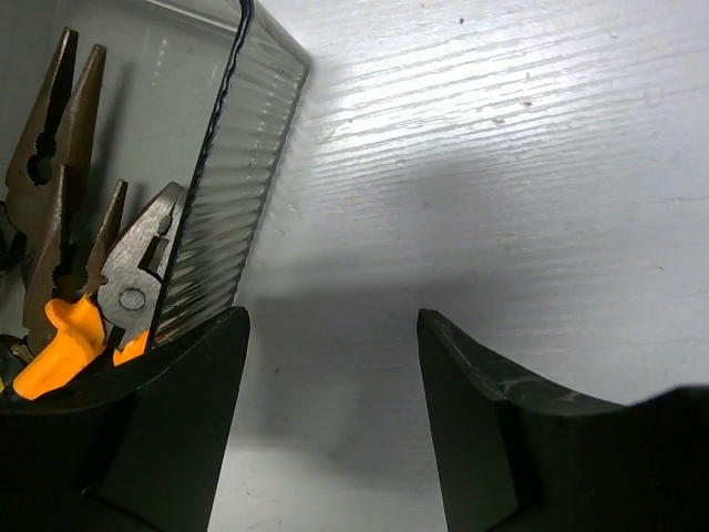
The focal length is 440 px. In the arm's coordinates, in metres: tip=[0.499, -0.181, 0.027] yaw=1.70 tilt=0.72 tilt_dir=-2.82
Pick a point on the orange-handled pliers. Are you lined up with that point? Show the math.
Orange-handled pliers: pixel (109, 318)
Where the gripper would land if lowered straight down: (335, 312)
Gap right in the image ≈ -0.071 m
Gap up in the image ≈ 0.002 m
Image right, in the arm's axes = (cos(yaw), sin(yaw)) = (cos(1.70), sin(1.70)) = (-0.129, 0.992)
Image up, in the arm's axes = (-sin(yaw), cos(yaw)) = (-0.992, -0.129)
Move = gap right × image right + gap up × image up = -0.071 × (-0.129, 0.992) + 0.002 × (-0.992, -0.129) = (0.007, -0.071) m
Goal = tip + move = (0.499, -0.181) + (0.007, -0.071) = (0.506, -0.252) m
Length of the move = √(0.007² + (-0.071)²) = 0.071 m
Lined up (within 0.02 m)? 0.071 ≥ 0.02, so no
